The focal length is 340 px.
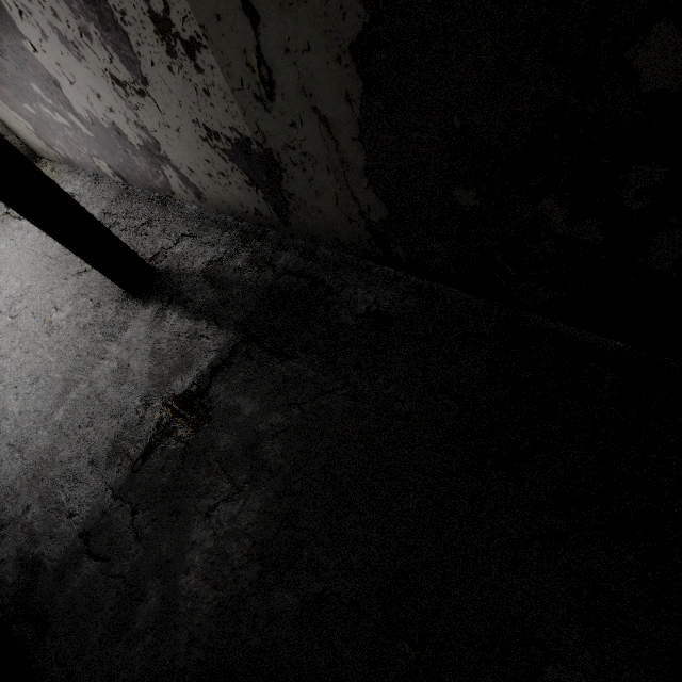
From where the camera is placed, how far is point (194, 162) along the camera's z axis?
5.06m

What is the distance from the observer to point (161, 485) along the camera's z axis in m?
4.08

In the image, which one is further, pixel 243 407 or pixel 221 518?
pixel 243 407

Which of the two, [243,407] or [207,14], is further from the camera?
[243,407]

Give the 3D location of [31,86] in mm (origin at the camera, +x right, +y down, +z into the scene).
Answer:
(-5262, -4320, 5797)

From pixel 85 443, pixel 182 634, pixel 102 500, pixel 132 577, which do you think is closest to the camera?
pixel 182 634

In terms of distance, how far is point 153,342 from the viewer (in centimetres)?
513

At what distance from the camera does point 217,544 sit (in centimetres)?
363

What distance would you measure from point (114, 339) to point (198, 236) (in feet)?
7.20

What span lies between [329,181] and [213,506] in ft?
12.7

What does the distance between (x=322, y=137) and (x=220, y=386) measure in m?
3.17

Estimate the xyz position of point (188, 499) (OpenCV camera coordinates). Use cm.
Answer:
(-176, 182, 393)

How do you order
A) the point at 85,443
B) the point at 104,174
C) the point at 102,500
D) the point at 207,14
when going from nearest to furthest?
1. the point at 207,14
2. the point at 102,500
3. the point at 85,443
4. the point at 104,174

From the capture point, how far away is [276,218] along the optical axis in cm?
520

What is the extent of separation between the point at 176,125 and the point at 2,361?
16.2 ft

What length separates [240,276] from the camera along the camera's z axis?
5.30m

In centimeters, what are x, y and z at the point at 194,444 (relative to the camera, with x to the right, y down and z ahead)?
(-181, 128, 421)

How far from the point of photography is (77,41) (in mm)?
4078

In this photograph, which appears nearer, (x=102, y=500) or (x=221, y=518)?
(x=221, y=518)

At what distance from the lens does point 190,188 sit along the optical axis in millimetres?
5883

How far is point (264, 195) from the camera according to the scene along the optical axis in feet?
15.8

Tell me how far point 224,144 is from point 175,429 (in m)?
3.67

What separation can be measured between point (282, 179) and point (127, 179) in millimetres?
4914
